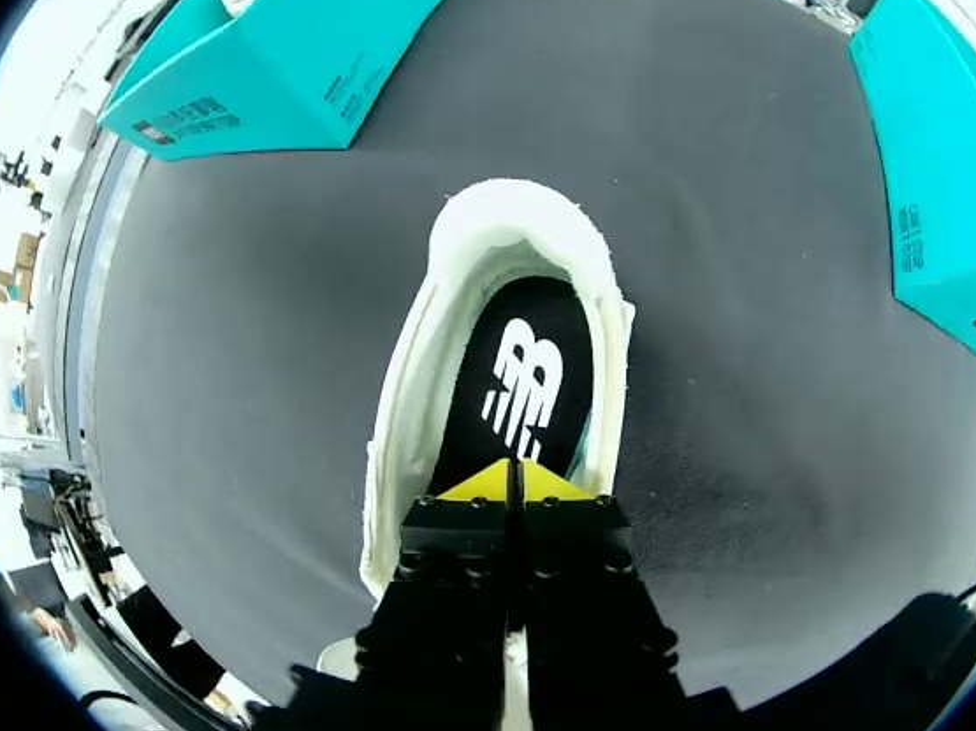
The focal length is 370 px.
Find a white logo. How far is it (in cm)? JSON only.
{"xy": [528, 362], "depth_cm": 14.8}
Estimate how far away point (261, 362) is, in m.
0.216
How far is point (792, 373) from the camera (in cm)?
17.1
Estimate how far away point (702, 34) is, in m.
0.201
